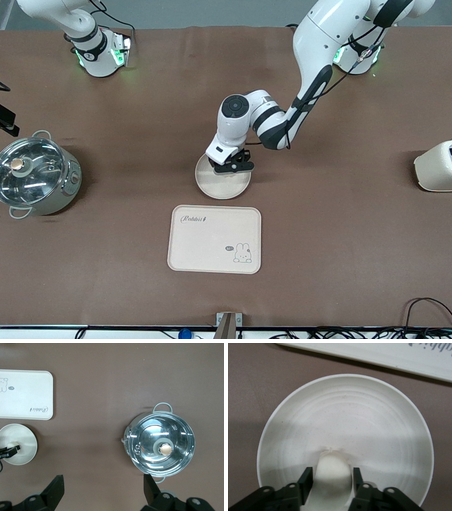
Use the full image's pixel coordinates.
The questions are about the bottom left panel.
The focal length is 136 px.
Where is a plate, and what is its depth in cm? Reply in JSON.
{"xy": [26, 439], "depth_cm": 64.4}
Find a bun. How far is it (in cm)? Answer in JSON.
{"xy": [12, 444], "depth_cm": 63.0}
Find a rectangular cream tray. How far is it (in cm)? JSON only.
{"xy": [24, 393], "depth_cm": 62.0}
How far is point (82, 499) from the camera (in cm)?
66.8
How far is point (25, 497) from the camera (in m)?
0.681
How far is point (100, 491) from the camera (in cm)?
65.9
